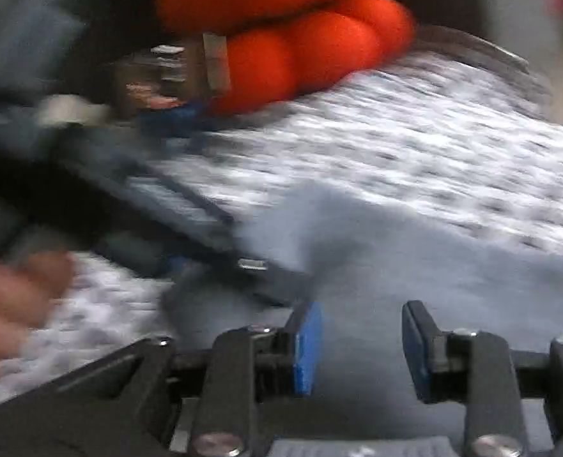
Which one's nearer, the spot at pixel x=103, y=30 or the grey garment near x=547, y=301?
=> grey garment near x=547, y=301
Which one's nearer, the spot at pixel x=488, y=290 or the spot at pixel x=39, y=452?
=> spot at pixel x=39, y=452
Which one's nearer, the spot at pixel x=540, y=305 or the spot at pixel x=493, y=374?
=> spot at pixel x=493, y=374
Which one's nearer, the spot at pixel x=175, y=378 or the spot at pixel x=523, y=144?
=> spot at pixel x=175, y=378
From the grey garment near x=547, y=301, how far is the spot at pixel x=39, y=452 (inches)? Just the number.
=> 8.0
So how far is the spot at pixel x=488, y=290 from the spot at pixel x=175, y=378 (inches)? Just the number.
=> 6.6
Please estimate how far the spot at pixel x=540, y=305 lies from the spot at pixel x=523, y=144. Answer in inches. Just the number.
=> 9.1
